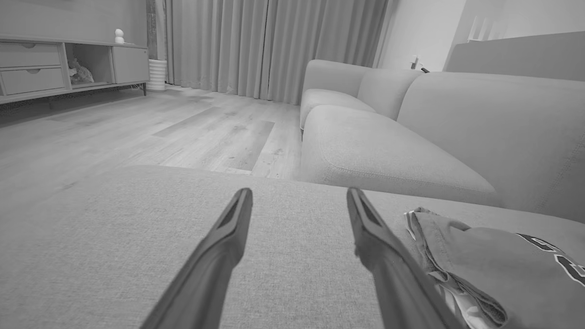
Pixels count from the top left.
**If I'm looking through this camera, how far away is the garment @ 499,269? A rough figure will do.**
Somewhere near 21 cm.

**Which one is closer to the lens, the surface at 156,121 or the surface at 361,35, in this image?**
Should be the surface at 156,121.

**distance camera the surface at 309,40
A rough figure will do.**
337 cm from the camera.

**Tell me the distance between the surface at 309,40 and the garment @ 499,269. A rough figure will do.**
Roughly 365 cm.

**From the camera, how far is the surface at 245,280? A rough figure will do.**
Somewhere near 21 cm.

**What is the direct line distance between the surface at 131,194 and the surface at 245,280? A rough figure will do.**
My estimate is 22 cm.

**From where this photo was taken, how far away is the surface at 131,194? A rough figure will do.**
The depth is 33 cm.

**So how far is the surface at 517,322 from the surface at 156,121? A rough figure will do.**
~216 cm

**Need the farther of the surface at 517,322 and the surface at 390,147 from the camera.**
The surface at 390,147, I'd say.

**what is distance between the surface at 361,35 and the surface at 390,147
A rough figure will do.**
About 314 cm apart.

